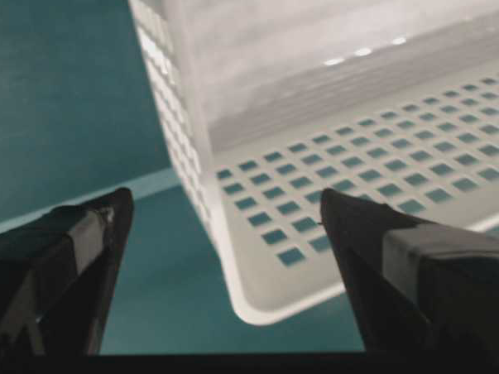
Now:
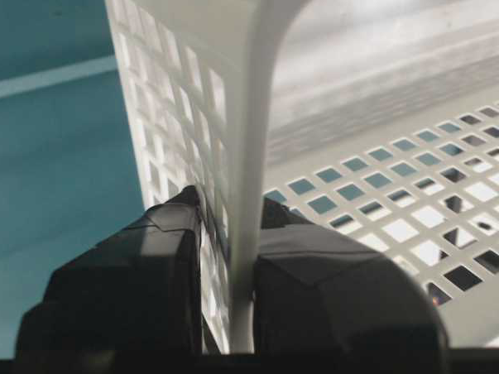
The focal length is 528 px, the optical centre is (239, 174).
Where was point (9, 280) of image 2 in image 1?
out of view
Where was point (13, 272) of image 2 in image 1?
out of view
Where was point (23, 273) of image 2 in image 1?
out of view
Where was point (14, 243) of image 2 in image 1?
out of view
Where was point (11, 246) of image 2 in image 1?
out of view
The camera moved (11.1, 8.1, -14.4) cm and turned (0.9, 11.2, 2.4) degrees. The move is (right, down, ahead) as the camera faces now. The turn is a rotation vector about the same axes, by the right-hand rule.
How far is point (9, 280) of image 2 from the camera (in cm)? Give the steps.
Match in image 1: out of view, so can't triangulate
Depth ≈ 45.7 cm
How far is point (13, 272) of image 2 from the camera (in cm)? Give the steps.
Match in image 1: out of view, so can't triangulate
Depth ≈ 45.7 cm
